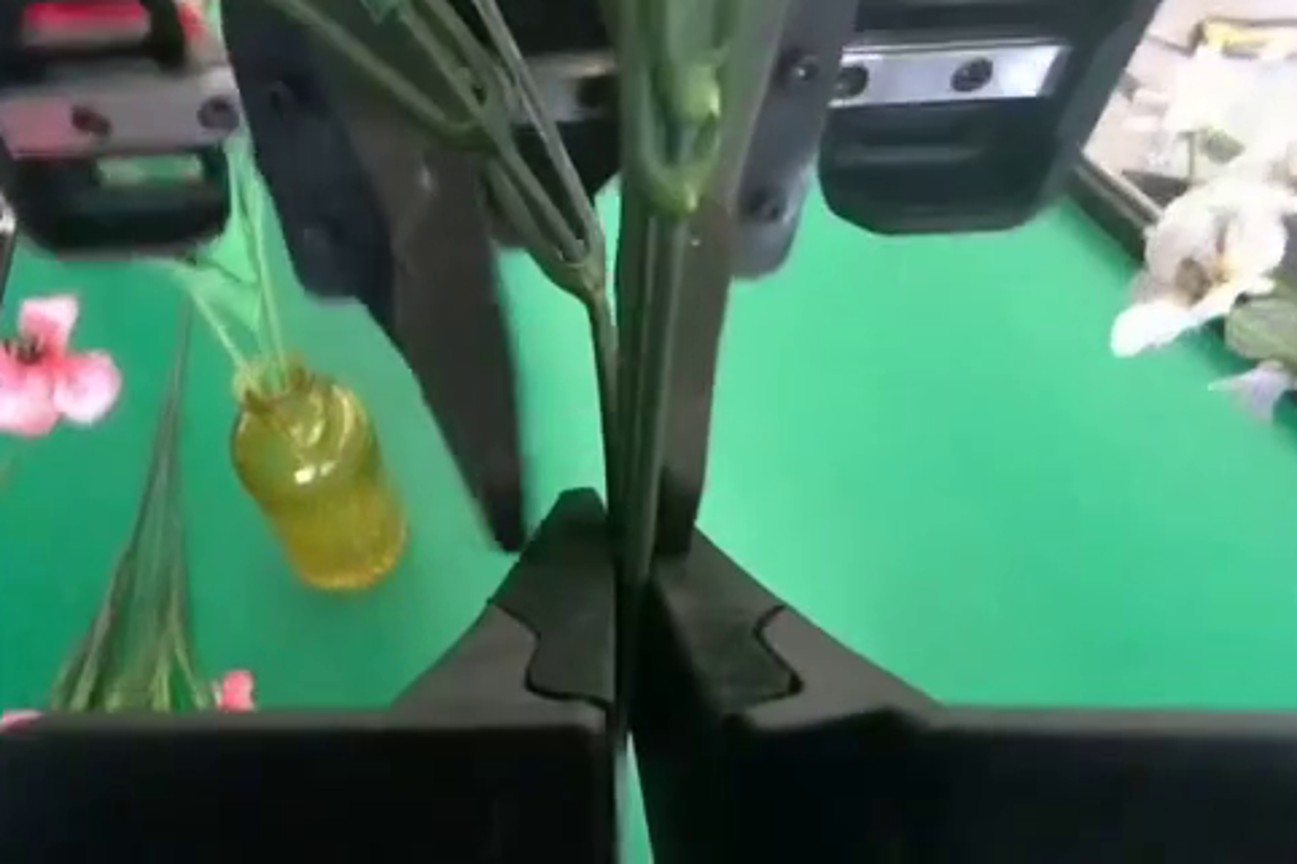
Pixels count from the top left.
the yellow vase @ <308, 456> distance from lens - 37.0 cm
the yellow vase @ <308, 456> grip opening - 5.6 cm
